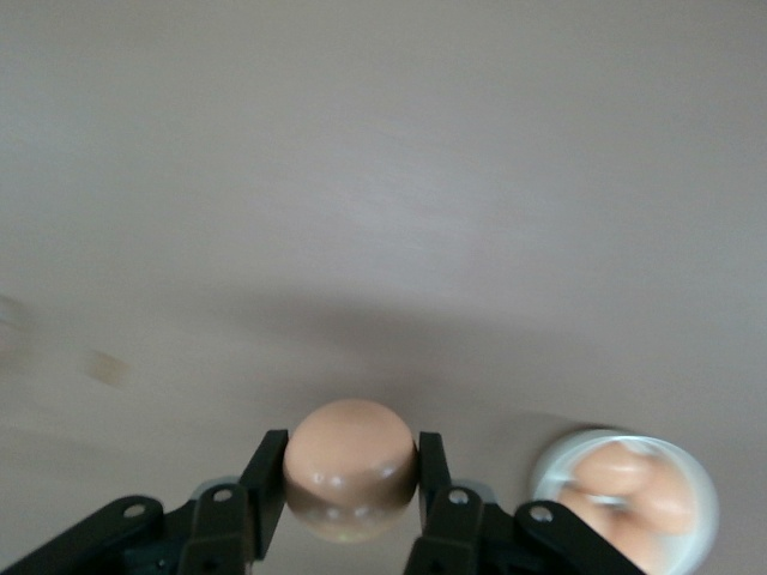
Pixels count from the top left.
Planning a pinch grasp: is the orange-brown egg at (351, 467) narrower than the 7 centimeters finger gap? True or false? True.
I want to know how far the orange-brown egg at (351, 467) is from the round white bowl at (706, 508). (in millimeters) 347 millimeters.
